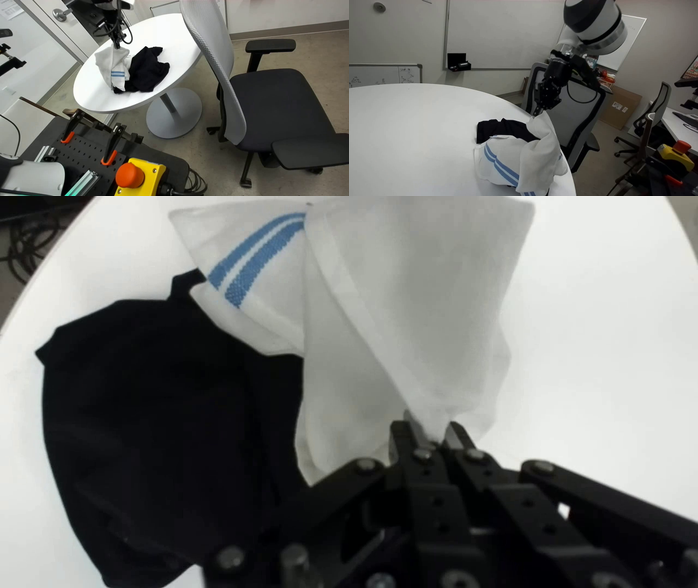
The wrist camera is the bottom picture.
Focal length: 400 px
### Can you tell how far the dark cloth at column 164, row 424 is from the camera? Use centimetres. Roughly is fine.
About 24 centimetres from the camera.

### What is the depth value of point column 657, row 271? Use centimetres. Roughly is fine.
Point column 657, row 271 sits about 49 centimetres away.

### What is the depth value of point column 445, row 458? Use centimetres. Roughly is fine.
Approximately 14 centimetres.

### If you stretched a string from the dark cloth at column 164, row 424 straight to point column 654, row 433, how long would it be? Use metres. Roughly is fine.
Best guess: 0.58 metres.

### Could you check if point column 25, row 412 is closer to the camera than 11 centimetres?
No.

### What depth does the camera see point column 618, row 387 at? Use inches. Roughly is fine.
Close to 19 inches.

